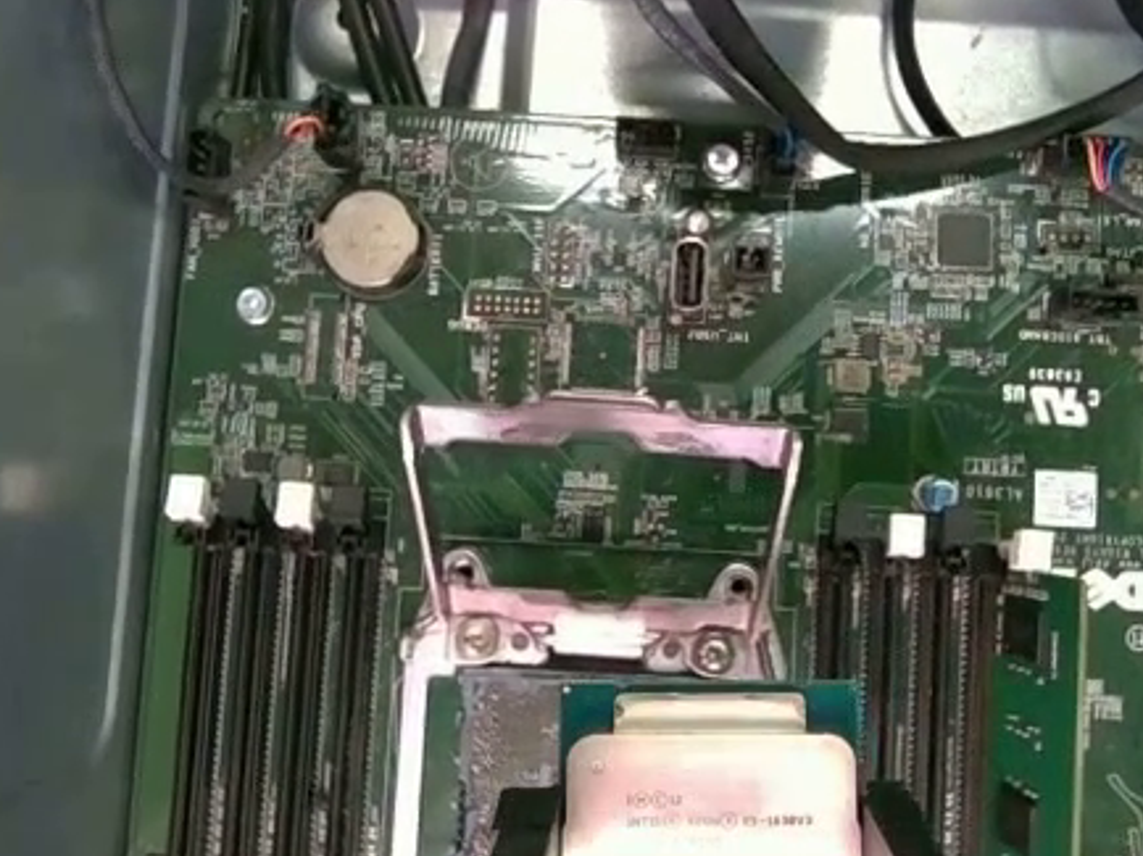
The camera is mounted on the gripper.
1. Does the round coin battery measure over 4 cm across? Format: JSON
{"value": false}
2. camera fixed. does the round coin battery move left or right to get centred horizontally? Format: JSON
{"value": "right"}
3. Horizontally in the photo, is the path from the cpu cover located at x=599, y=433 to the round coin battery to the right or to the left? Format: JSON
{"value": "left"}
